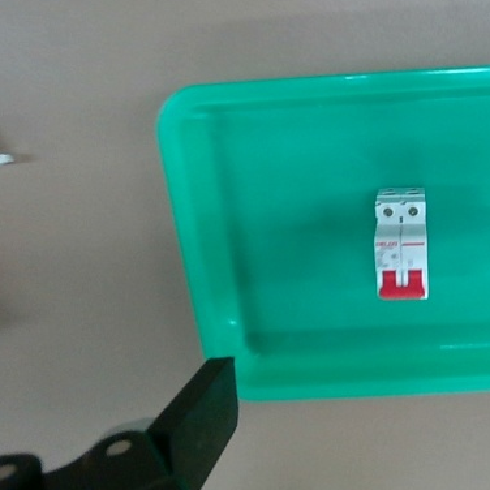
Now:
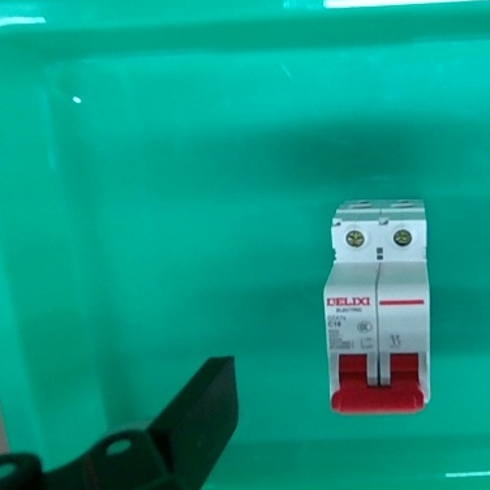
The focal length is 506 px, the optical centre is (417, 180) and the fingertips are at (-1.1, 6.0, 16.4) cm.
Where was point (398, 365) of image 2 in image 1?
[411, 275]
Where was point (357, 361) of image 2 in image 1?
[391, 273]
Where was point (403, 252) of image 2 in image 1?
[413, 218]
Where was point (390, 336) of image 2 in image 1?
[407, 261]
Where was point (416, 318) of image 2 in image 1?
[420, 252]
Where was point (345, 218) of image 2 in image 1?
[382, 200]
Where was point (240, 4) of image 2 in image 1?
[322, 89]
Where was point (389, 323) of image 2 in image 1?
[407, 254]
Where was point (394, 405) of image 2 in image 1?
[410, 295]
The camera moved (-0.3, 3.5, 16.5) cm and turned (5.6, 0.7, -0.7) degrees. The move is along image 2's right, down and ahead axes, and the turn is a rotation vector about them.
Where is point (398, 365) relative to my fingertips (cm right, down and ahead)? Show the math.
Same point in image 1: (411, 275)
Lens distortion: small
Corrected for the turn = (411, 275) rotated by (-5.6, -0.7, 0.7) degrees = (403, 327)
Disparity in y = 327 - 365 = -38 px
Pixels from centre = 327 - 180 = 147 px
Depth = (focal length × move down - pixels from centre × move ahead) / disparity = (506 × 3.5 - 147 × 16.5) / (-38) = (1771 - 2425.5) / (-38) = -654.5 / (-38) = 17.2 cm
Right of the camera = (x - centre x) × depth / focal length = (398 - 417) × 17.2 / 506 = -0.6 cm
Down from the camera = (y - centre y) × depth / focal length = (365 - 180) × 17.2 / 506 = 6.3 cm
Offset = (right, down, depth) - fingertips = (-0.6, 6.3, 17.2) - (-1.1, 6.0, 16.4) = (0.5, 0.3, 0.8) cm
Between the fingers? maybe
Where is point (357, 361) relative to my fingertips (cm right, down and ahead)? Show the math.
Same point in image 1: (391, 273)
Lens distortion: small
Corrected for the turn = (391, 273) rotated by (-5.6, -0.7, 0.7) degrees = (383, 325)
Disparity in y = 325 - 361 = -36 px
Pixels from centre = 325 - 180 = 145 px
Depth = (focal length × move down - pixels from centre × move ahead) / disparity = (506 × 3.5 - 145 × 16.5) / (-36) = (1771 - 2392.5) / (-36) = -621.5 / (-36) = 17.3 cm
Right of the camera = (x - centre x) × depth / focal length = (357 - 417) × 17.3 / 506 = -2.1 cm
Down from the camera = (y - centre y) × depth / focal length = (361 - 180) × 17.3 / 506 = 6.2 cm
Offset = (right, down, depth) - fingertips = (-2.1, 6.2, 17.3) - (-1.1, 6.0, 16.4) = (-1.0, 0.2, 0.9) cm
Between the fingers? maybe
